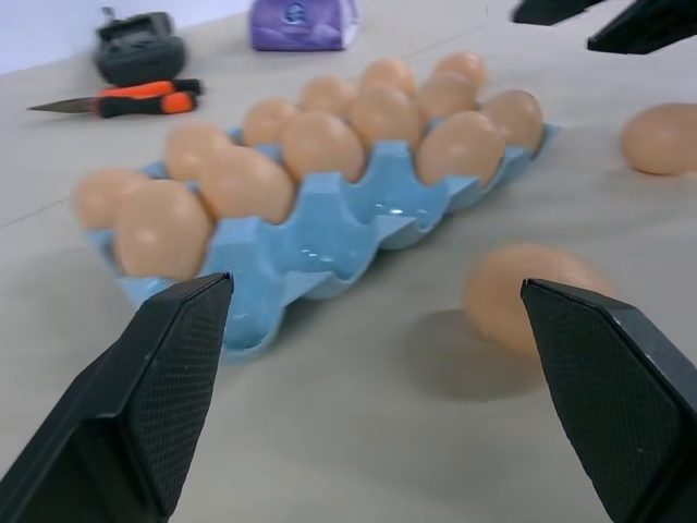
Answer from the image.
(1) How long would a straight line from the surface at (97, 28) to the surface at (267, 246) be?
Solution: 56.7 centimetres
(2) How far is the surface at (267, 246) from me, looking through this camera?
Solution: 18.3 centimetres
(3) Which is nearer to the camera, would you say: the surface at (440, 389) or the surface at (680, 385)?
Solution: The surface at (680, 385)
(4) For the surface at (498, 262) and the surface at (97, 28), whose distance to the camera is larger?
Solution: The surface at (97, 28)
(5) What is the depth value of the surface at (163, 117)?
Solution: 38.7 centimetres
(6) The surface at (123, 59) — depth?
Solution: 43.2 centimetres
